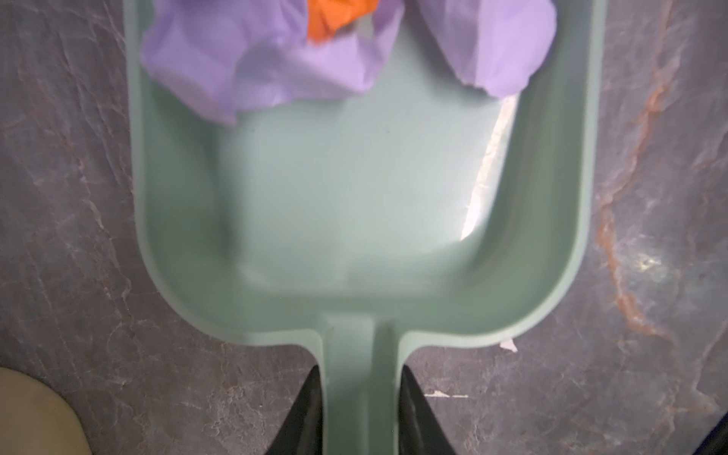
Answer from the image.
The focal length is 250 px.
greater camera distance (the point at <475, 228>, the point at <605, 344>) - the point at <605, 344>
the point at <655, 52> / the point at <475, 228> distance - 8cm
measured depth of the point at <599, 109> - 10cm
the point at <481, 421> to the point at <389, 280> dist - 11cm
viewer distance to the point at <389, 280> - 11cm
